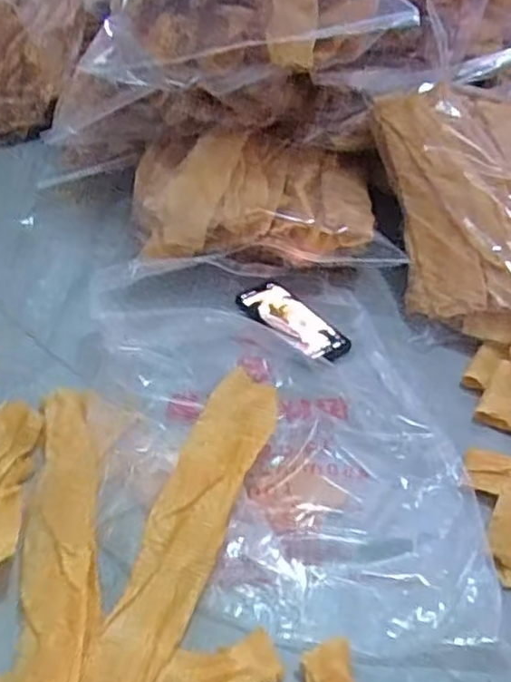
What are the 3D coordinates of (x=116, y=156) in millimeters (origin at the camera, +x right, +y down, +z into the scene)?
(-224, -298, 1081)

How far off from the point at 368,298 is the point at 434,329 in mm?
103

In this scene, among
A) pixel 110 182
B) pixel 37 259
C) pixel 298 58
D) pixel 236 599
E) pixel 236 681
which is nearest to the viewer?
pixel 236 681

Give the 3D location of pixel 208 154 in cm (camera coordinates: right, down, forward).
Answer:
(-6.7, -26.9, 95.7)

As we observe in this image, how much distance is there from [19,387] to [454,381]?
20.90 inches

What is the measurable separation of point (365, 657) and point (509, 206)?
0.58 meters

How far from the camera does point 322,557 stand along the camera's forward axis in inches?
24.97

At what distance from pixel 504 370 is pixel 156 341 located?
43.2 centimetres

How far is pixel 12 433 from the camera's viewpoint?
71.0 centimetres

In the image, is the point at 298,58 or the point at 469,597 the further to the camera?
the point at 298,58

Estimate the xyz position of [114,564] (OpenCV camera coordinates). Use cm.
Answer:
(-13.0, 20.7, 63.2)

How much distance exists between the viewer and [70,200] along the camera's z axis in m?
1.11

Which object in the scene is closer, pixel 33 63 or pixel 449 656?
pixel 449 656

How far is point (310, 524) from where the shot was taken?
65.7 cm

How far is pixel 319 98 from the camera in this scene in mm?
994

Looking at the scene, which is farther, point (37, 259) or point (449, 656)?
point (37, 259)

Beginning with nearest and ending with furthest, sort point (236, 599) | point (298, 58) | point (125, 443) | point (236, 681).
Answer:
1. point (236, 681)
2. point (236, 599)
3. point (125, 443)
4. point (298, 58)

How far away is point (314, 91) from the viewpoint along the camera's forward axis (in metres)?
0.98

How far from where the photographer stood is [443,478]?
70.3 centimetres

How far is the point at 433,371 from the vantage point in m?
0.85

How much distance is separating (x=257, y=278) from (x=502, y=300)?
1.065 ft

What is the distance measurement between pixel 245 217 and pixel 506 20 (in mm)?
599

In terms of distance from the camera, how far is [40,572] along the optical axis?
593mm
